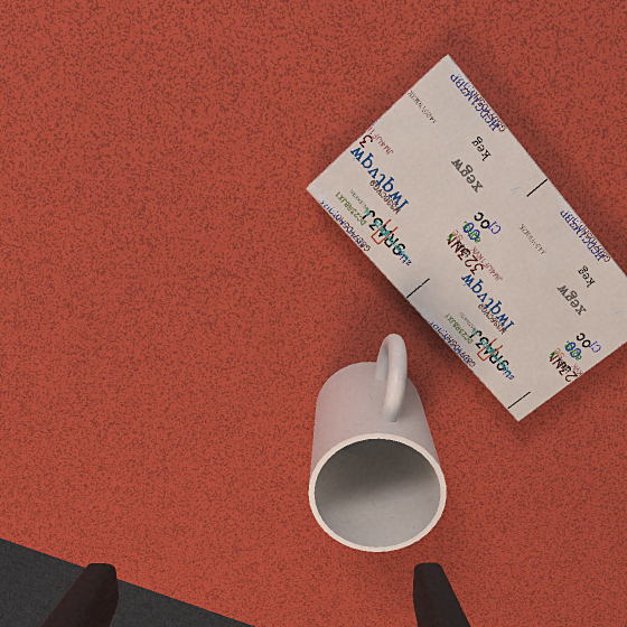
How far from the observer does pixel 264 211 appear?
1.183 feet

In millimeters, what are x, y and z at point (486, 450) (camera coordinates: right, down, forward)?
(120, 95, 403)

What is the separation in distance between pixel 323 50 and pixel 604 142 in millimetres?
172

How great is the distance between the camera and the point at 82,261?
1.231 ft

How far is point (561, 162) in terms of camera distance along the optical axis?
0.345 m

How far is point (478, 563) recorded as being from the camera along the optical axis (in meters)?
0.431

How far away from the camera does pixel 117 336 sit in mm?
390

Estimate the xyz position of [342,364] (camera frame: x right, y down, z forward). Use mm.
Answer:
(19, 34, 389)

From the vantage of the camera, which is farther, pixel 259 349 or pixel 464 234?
pixel 259 349

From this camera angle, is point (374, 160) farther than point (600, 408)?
No

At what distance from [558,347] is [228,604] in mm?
313

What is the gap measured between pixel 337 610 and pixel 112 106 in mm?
393

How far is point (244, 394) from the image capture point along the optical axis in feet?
1.307

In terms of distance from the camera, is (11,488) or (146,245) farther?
(11,488)

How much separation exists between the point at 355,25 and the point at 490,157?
107mm

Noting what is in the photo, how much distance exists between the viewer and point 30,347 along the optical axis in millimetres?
395

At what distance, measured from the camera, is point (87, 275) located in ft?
1.240

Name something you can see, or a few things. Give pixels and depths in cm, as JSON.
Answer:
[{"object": "mug", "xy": [374, 474], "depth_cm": 38.3}, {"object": "box", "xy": [478, 241], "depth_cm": 33.6}]
